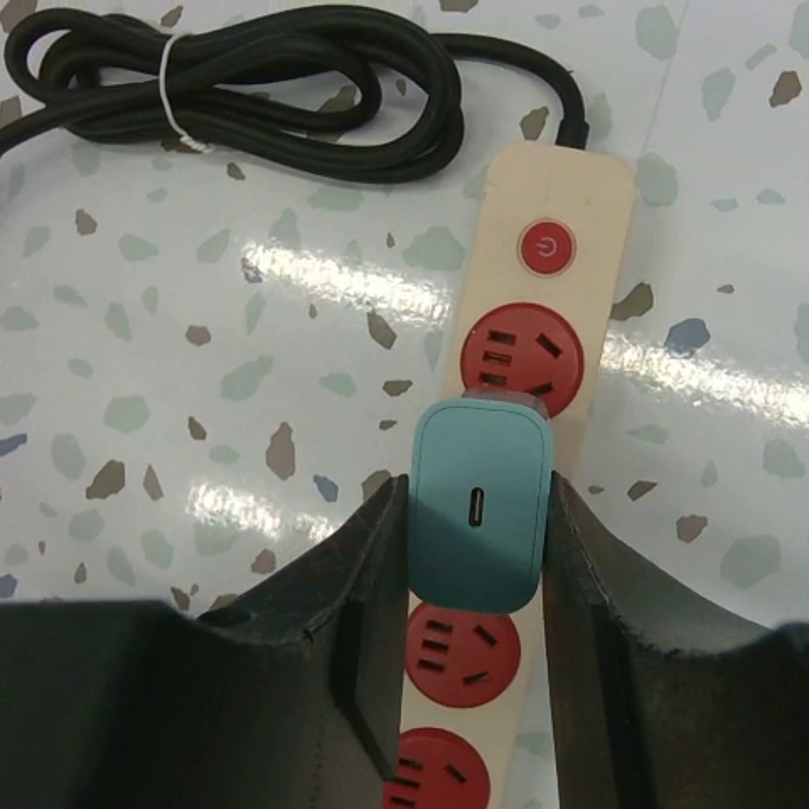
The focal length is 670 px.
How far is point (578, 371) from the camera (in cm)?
19.8
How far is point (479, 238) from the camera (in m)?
0.202
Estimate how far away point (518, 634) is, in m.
0.202
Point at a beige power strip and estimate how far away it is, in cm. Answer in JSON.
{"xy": [557, 211], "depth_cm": 19.9}
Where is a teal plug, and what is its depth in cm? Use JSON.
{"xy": [486, 450], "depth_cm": 13.2}
